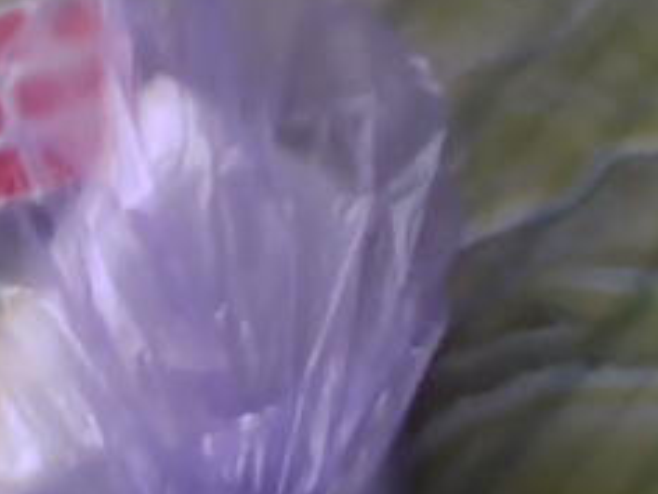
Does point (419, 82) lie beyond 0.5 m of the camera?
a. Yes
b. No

b

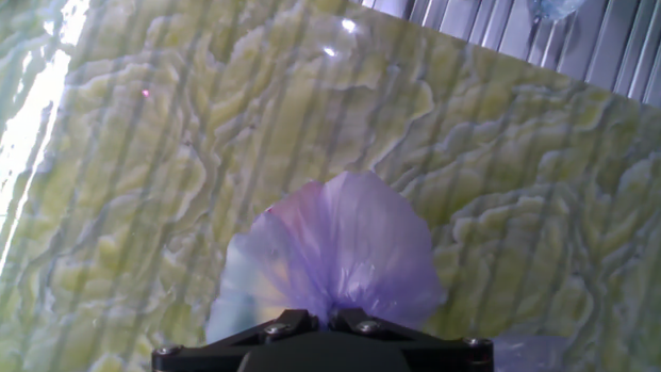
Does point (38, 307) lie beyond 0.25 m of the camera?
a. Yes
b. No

a

